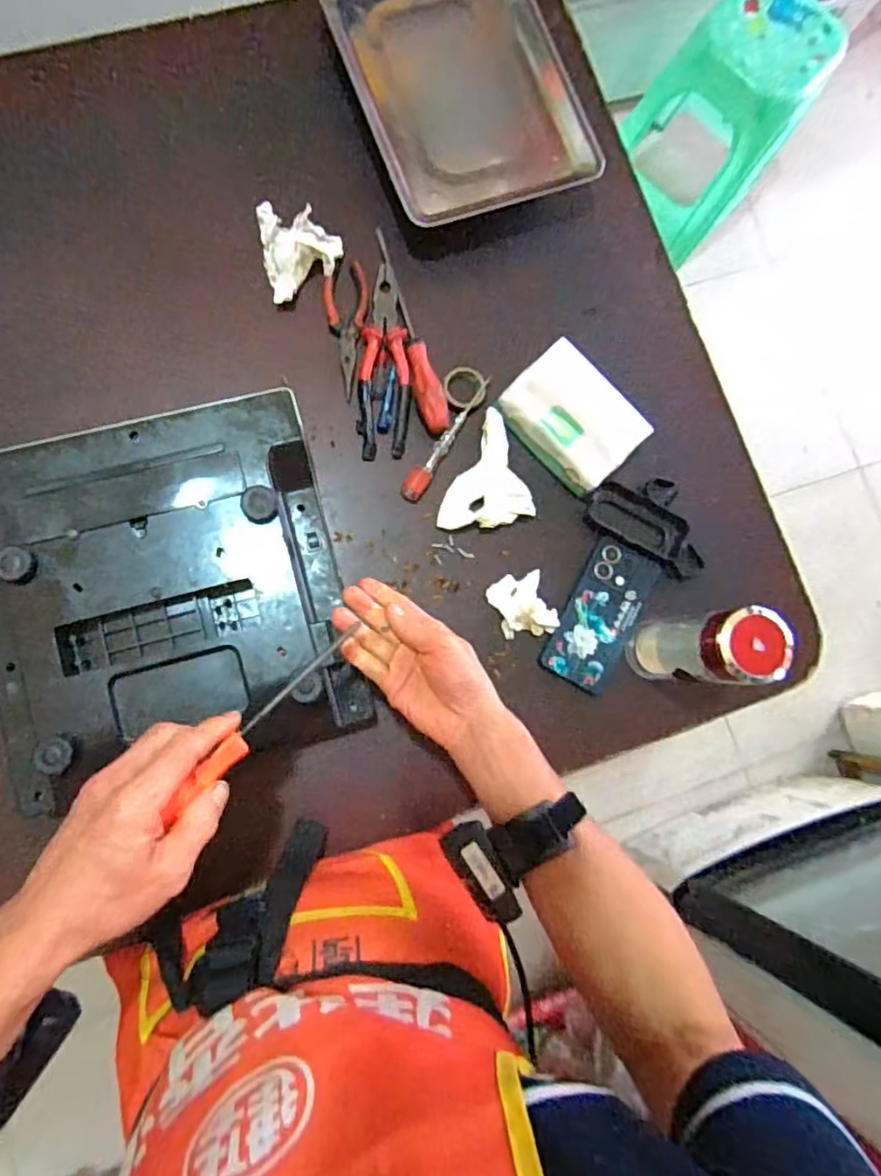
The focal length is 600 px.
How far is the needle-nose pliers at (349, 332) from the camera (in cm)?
66.7
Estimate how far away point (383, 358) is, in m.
0.646
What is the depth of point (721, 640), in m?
0.544
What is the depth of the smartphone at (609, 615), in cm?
65.2
